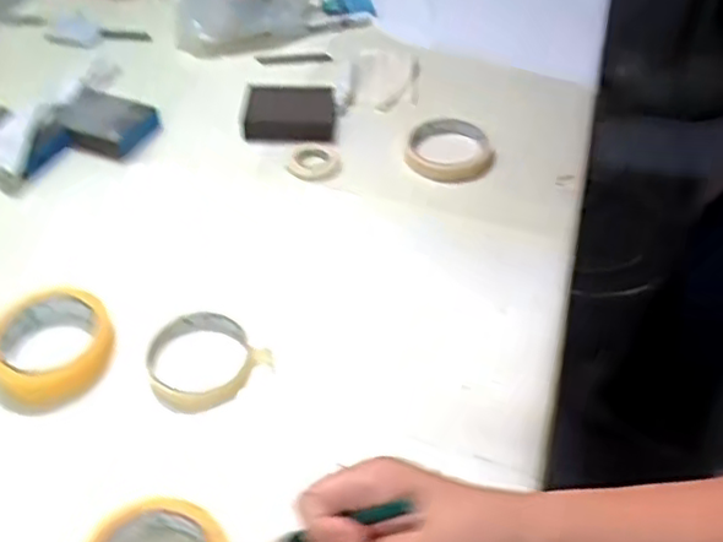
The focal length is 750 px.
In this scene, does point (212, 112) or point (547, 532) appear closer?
point (547, 532)

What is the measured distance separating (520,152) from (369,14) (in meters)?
0.27

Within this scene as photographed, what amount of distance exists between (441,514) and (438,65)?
69.1 centimetres

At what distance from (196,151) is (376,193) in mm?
204

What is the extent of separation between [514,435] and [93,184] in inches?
19.68

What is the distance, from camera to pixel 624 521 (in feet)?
1.15

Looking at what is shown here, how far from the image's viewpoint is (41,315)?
2.105ft

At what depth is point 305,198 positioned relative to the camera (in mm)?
772

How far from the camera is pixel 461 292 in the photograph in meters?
0.67

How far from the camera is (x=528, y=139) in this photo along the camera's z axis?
3.303 feet

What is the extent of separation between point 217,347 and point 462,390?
208mm

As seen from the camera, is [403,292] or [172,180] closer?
[403,292]

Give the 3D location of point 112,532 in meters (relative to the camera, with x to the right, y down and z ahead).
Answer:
(-0.167, 0.175, 0.505)

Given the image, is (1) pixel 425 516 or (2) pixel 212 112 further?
(2) pixel 212 112

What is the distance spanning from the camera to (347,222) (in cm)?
73.7

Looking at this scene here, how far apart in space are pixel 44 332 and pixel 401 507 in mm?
416

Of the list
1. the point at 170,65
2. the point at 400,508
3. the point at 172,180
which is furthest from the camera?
the point at 170,65

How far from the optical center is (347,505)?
35.0 centimetres

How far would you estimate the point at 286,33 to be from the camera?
945 millimetres

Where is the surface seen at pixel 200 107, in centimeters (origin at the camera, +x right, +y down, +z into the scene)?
(-17.8, -18.1, 83.3)

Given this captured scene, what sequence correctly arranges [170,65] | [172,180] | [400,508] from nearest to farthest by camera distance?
[400,508]
[172,180]
[170,65]

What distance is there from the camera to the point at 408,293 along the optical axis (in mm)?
686

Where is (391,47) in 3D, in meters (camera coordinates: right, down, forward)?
(0.036, -0.270, 0.908)
